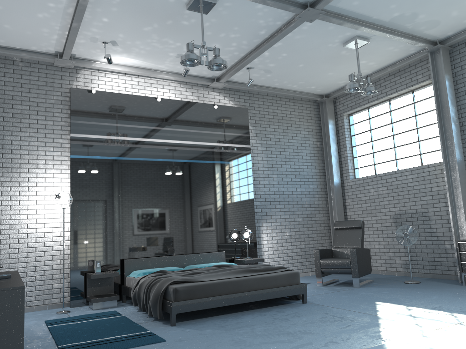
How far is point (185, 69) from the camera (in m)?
6.80
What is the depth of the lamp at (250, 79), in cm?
750.1
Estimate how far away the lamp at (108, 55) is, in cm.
624.0
